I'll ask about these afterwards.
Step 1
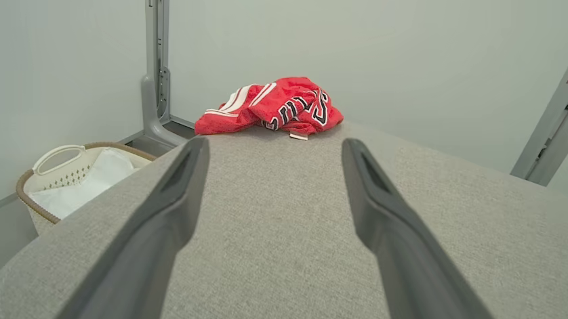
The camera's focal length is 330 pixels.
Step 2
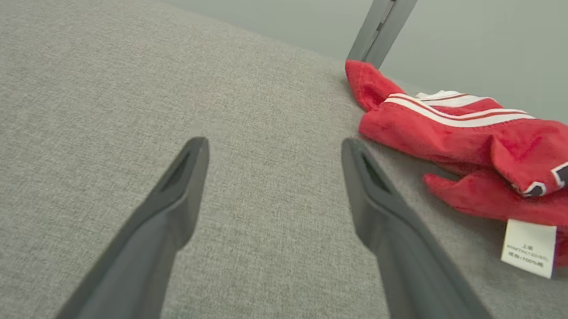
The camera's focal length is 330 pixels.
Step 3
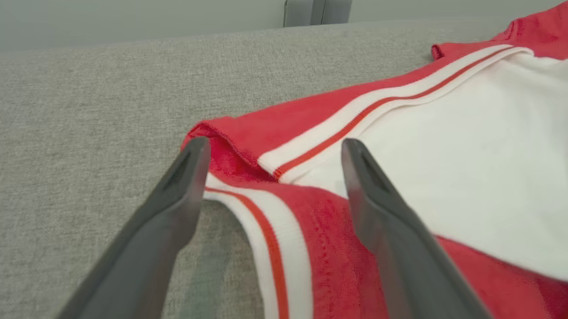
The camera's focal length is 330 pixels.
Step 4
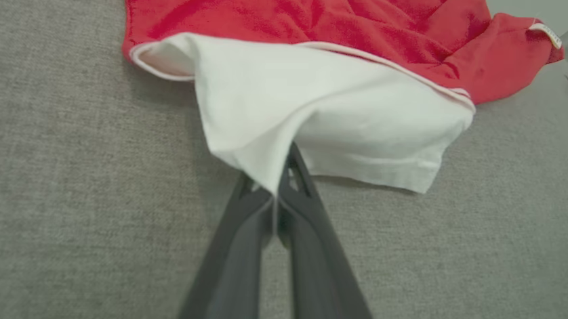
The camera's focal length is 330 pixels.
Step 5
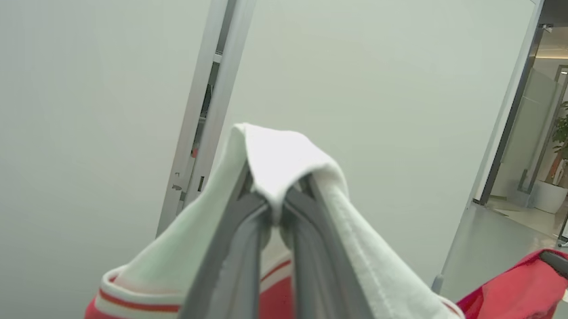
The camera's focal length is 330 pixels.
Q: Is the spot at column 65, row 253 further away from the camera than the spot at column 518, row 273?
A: Yes
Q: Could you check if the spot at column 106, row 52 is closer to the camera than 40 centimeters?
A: No
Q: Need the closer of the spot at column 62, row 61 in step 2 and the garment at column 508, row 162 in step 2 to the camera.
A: The garment at column 508, row 162 in step 2
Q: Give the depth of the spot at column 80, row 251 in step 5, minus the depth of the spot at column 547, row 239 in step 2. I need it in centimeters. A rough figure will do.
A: 42 centimeters
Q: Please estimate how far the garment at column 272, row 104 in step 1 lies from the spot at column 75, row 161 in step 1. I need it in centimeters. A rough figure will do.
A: 52 centimeters
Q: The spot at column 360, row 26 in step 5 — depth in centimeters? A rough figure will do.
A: 77 centimeters
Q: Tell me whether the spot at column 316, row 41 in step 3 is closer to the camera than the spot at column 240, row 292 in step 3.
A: No
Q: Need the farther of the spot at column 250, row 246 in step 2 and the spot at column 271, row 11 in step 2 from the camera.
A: The spot at column 271, row 11 in step 2
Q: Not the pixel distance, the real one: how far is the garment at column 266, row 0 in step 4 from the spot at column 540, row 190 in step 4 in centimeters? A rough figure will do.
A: 23 centimeters
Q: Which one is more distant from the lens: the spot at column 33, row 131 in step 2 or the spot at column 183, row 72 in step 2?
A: The spot at column 183, row 72 in step 2
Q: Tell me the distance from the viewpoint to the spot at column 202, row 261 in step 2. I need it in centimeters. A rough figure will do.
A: 17 centimeters
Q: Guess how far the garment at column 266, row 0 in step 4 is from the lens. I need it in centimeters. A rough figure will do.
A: 17 centimeters
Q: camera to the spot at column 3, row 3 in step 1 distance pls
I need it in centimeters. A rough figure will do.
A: 51 centimeters
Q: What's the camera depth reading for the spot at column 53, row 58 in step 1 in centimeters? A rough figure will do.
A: 63 centimeters
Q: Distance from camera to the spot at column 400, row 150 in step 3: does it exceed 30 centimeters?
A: No
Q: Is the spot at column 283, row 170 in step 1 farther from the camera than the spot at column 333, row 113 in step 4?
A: Yes
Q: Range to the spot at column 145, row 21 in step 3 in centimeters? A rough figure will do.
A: 45 centimeters
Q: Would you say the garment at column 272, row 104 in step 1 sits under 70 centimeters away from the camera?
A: Yes
